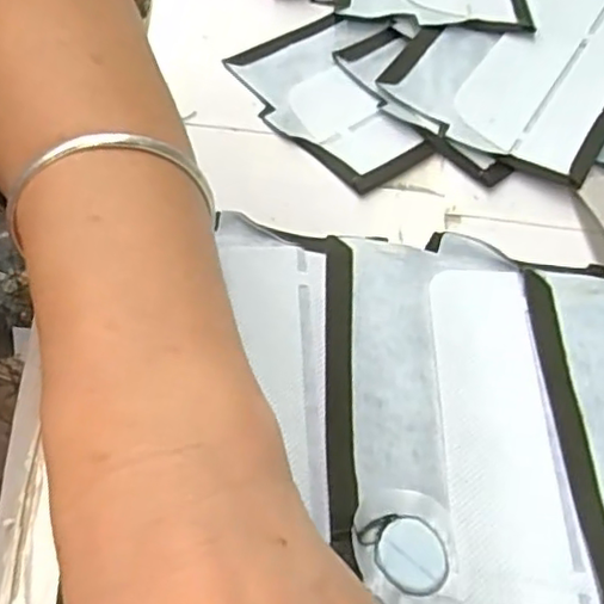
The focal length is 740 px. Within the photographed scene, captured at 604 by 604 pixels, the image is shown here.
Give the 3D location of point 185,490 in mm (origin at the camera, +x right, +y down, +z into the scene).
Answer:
(-24, 39, 154)

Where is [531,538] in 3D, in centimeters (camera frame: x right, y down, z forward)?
(6.8, 7.1, 23.5)

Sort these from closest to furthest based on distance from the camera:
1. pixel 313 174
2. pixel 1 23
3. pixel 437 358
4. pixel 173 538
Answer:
pixel 173 538, pixel 1 23, pixel 437 358, pixel 313 174

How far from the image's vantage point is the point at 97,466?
15.6 cm

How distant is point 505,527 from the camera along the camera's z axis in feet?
0.772

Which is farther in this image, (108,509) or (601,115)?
(601,115)

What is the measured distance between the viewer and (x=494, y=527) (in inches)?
9.23

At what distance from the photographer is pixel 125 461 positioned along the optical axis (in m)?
0.156

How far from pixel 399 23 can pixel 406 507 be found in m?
0.268

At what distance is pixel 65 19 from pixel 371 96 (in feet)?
0.594

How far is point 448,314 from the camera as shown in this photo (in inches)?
10.75

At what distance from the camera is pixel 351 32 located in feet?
1.296

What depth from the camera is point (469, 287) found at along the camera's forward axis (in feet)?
0.928

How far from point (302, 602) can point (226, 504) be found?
24mm

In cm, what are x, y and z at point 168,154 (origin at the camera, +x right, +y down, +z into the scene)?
(-3.8, -4.3, 21.0)

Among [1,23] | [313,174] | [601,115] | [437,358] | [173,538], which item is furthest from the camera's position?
[601,115]

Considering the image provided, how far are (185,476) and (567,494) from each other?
0.141 m

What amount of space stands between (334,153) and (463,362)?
0.134 meters

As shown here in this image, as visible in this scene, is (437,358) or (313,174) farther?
(313,174)

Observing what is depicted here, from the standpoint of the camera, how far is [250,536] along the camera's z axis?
0.155 meters

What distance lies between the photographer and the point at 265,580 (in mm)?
151

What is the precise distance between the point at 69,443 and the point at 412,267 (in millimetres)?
158

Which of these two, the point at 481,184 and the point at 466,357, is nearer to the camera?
the point at 466,357
